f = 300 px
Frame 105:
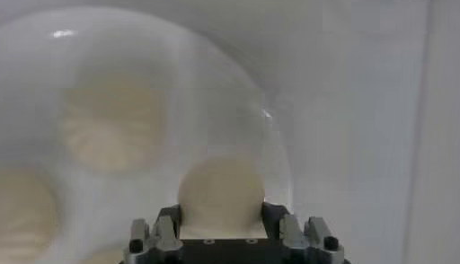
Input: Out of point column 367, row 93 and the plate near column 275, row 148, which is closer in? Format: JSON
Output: {"value": "plate near column 275, row 148"}
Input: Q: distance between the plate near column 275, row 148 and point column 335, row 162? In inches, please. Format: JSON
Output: {"value_in": 3.3}
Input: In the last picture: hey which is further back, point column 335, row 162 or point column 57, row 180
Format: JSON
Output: {"value": "point column 335, row 162"}
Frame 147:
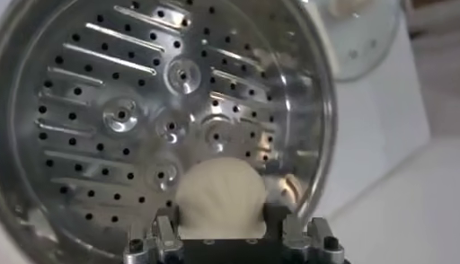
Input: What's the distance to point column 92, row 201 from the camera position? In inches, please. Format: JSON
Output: {"value_in": 10.9}
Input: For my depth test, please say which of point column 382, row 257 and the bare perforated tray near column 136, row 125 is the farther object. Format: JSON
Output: {"value": "point column 382, row 257"}
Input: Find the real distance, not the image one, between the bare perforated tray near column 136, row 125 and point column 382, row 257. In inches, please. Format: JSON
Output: {"value_in": 17.8}
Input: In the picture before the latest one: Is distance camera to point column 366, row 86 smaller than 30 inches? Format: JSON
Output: {"value": true}
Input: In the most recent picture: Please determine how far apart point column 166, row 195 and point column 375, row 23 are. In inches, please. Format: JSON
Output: {"value_in": 20.9}
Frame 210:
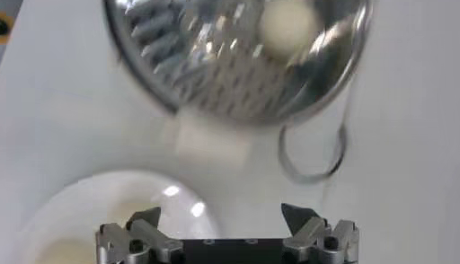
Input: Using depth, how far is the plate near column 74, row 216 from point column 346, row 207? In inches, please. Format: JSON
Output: {"value_in": 20.2}
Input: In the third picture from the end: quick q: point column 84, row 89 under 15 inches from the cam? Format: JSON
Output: {"value": true}
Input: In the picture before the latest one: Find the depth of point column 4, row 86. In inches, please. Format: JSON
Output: {"value_in": 8.4}
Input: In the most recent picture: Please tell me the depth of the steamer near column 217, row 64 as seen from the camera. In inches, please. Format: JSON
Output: {"value_in": 14.2}
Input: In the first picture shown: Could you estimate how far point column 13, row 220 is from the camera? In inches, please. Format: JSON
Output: {"value_in": 8.3}
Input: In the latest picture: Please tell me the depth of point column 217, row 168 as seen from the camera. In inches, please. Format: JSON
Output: {"value_in": 20.2}
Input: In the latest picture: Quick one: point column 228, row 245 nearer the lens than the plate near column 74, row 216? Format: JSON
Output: {"value": true}
